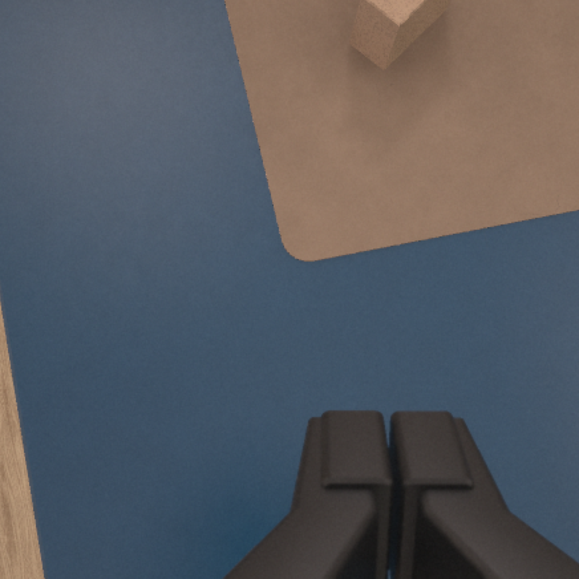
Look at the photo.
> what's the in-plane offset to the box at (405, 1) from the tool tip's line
Right by 3 cm, up by 7 cm
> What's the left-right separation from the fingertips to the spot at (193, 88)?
Left by 8 cm
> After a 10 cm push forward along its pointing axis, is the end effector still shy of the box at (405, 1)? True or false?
True
